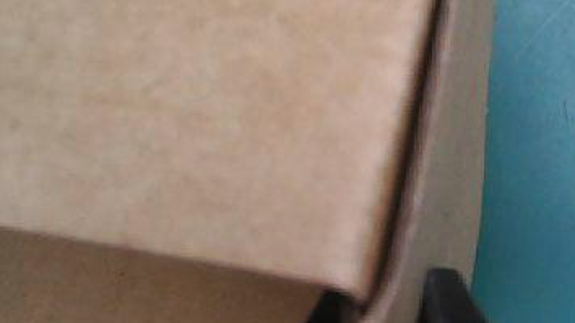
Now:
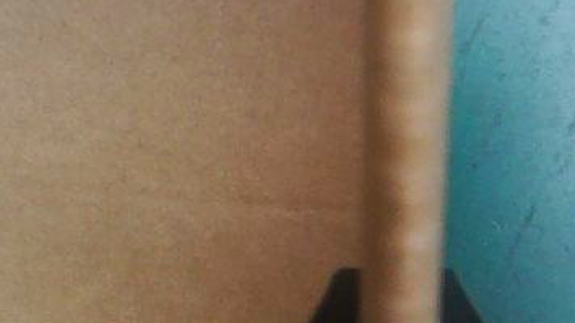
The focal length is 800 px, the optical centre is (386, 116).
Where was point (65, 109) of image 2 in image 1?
out of view
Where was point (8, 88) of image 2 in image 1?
out of view
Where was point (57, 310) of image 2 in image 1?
out of view
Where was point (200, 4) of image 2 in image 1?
out of view
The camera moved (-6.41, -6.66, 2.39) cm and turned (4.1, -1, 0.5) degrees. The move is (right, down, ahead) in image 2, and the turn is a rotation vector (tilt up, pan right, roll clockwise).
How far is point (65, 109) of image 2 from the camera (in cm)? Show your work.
Same point in image 1: out of view, so can't triangulate
Depth ≈ 15.8 cm
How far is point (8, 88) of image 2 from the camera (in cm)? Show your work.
Same point in image 1: out of view, so can't triangulate
Depth ≈ 15.8 cm
